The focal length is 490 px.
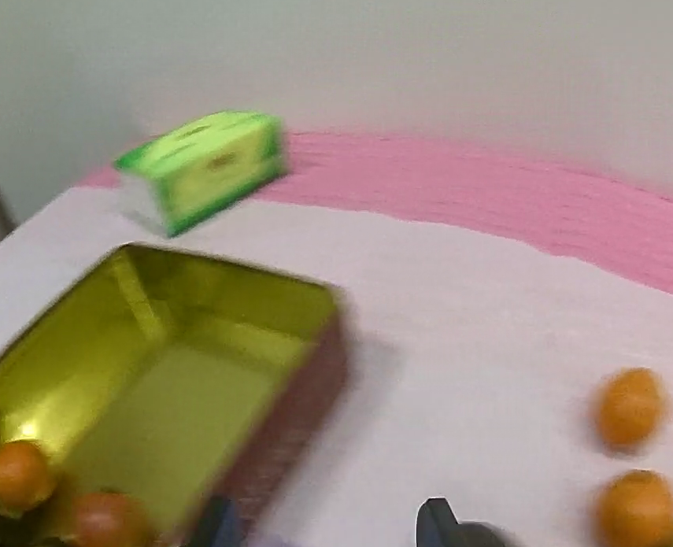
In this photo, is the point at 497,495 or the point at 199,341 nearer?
the point at 497,495

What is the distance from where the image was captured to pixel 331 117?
0.526 m

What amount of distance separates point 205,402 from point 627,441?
0.714ft

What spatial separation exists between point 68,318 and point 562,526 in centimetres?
30.0

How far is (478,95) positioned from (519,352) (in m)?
0.280

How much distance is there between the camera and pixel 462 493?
7.53 inches

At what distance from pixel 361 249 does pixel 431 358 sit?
11.6 cm

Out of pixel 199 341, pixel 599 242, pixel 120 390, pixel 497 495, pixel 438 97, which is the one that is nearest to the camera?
pixel 497 495

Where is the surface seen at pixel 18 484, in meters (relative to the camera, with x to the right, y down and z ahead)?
(-0.160, 0.096, 0.186)

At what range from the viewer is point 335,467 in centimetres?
21.0

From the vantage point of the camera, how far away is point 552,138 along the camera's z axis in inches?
16.28

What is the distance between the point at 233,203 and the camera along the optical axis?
43.4cm

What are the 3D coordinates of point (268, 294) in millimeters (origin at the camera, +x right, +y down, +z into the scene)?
(-37, 11, 264)

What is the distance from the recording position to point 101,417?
251mm

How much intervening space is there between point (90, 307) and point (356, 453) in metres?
0.199

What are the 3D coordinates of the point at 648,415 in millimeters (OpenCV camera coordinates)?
(143, 56, 181)

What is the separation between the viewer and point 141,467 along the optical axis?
22.1 cm

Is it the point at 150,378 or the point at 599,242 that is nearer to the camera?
the point at 150,378

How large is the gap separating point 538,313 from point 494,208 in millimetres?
122

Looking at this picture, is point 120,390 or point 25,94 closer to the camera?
point 120,390

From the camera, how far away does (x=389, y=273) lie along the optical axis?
0.320m

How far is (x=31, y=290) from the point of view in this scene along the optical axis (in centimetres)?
38.2

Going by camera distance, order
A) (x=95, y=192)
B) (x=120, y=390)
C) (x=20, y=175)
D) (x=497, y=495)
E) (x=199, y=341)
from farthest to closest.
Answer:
(x=20, y=175)
(x=95, y=192)
(x=199, y=341)
(x=120, y=390)
(x=497, y=495)
